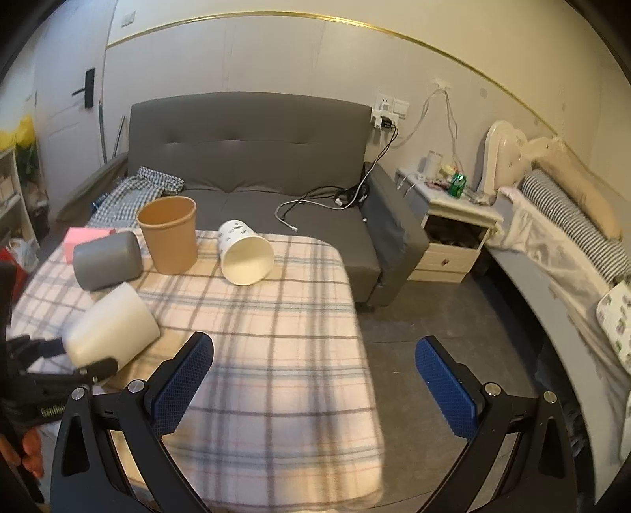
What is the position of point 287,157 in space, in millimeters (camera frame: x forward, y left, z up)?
(971, 122, 462)

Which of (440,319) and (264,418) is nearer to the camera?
(264,418)

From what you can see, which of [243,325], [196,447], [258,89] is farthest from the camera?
[258,89]

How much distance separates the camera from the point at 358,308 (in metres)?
0.997

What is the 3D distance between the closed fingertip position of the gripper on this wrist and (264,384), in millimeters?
134

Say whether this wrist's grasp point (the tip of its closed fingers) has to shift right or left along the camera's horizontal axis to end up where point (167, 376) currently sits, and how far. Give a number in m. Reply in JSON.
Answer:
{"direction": "left", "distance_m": 0.053}

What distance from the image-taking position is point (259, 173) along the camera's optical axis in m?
0.994

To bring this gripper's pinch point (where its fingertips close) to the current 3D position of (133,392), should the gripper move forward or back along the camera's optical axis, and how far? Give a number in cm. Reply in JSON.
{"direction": "back", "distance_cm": 7.4}

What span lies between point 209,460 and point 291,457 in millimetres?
74

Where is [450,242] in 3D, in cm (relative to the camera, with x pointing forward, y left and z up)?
(118.2, -73.8, 12.0)

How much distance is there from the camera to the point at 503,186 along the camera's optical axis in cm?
106.3

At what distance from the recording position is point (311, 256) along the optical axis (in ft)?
1.291

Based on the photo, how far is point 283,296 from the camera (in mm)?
317

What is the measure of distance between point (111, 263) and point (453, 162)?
4.949ft

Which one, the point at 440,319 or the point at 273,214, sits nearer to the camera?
the point at 273,214

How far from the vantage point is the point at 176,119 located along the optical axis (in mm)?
821

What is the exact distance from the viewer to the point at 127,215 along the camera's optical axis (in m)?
0.707

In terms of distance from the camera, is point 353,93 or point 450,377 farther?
point 353,93

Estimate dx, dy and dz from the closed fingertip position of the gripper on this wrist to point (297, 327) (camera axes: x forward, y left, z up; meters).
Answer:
(0.154, 0.023, -0.038)

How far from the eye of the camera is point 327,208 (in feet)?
3.232

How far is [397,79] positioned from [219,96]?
82.1cm

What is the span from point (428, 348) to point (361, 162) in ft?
3.446

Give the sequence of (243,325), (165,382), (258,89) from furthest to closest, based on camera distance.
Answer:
(258,89)
(243,325)
(165,382)

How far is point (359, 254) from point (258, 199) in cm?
47.9

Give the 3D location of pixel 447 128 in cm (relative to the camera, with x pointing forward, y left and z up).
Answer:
(101.6, -70.4, 72.8)

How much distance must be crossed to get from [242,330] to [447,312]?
3.562 ft

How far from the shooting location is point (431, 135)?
104.9 centimetres
